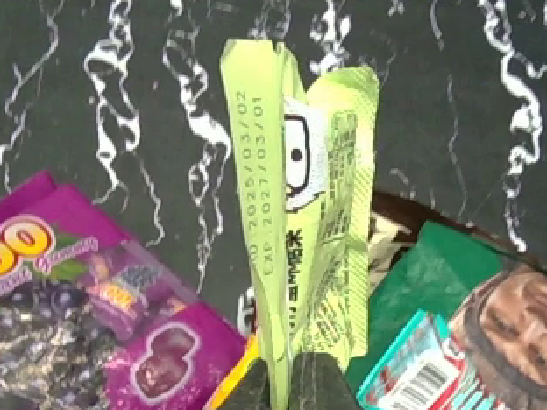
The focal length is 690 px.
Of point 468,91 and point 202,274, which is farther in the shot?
point 468,91

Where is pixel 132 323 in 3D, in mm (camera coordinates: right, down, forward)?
(-61, 52, 302)

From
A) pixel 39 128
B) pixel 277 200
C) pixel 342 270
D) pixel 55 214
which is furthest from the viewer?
pixel 39 128

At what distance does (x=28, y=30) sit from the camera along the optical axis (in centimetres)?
44.8

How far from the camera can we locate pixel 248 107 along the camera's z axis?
0.11 meters

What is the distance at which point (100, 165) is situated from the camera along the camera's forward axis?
41.6cm

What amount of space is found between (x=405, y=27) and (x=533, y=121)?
0.11 meters

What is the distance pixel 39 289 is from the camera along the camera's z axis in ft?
1.00

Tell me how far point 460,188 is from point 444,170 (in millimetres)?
15

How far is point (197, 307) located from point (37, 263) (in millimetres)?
73

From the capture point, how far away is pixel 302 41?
47.7 cm

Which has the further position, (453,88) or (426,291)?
(453,88)

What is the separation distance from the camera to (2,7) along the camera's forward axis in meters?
0.45

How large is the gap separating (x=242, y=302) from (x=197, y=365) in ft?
0.32

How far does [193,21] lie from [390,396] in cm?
29.3

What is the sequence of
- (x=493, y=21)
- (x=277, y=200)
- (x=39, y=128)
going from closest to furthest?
(x=277, y=200)
(x=39, y=128)
(x=493, y=21)

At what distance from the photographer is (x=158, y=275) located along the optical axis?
33.0cm

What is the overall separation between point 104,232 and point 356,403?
0.25 metres

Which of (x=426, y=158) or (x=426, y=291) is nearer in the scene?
(x=426, y=291)

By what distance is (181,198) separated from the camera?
0.41m

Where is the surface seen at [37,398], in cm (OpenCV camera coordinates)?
(-9.4, 7.8, 27.6)

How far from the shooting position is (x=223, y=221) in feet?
1.35

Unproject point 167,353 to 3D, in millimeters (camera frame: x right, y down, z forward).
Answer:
(-45, 64, 296)
